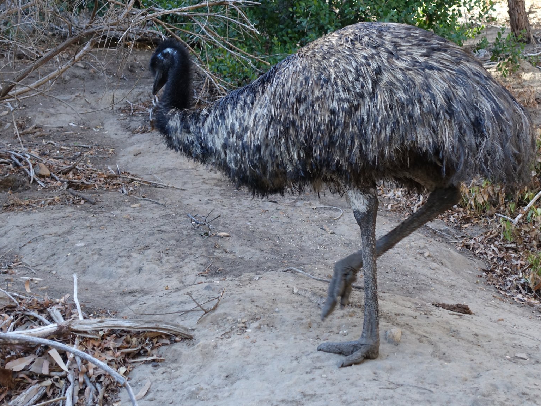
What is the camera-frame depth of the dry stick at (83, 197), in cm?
606.6
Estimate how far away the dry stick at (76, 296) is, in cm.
375.2
